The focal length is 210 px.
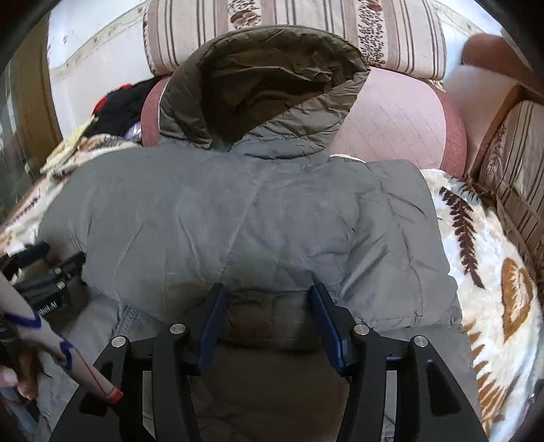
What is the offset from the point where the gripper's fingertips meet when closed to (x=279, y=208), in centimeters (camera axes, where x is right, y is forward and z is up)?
(0.6, 0.3, 5.3)

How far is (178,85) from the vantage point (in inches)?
7.83

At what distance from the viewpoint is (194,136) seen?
0.934ft

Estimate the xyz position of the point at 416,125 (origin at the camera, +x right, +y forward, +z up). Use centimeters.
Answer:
(28.6, 29.0, 21.2)

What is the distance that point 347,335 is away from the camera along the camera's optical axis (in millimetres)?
73

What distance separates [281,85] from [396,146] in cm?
24.2

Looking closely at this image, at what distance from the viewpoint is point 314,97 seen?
243 millimetres

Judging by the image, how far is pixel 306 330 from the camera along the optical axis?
109mm

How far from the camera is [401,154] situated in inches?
12.87

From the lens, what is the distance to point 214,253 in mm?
122

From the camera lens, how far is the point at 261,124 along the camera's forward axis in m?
0.293

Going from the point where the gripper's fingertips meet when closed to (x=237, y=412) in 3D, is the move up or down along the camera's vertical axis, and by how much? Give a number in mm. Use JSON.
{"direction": "down", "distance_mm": 61}

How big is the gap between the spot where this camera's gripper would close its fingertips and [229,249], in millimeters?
38

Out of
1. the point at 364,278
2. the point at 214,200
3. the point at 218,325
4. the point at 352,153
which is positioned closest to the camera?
the point at 218,325

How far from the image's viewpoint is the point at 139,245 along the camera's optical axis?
0.124m

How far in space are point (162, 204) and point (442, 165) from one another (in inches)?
19.49

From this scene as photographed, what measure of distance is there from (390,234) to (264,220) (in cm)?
9.1

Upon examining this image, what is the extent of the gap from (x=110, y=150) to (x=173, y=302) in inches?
20.52

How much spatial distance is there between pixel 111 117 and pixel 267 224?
710mm

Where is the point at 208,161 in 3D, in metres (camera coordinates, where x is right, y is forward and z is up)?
(-0.052, 0.171, 0.064)

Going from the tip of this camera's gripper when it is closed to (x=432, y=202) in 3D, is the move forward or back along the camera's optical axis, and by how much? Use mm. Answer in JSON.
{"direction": "forward", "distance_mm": 31}

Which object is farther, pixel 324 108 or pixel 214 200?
pixel 324 108

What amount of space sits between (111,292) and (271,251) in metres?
0.115

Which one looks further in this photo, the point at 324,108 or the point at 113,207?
the point at 324,108

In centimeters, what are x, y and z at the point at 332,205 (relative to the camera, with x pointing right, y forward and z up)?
(4.1, 13.2, 1.9)

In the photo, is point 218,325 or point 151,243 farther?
point 151,243

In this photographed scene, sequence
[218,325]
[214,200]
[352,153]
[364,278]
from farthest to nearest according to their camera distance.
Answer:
[352,153] > [214,200] > [364,278] > [218,325]
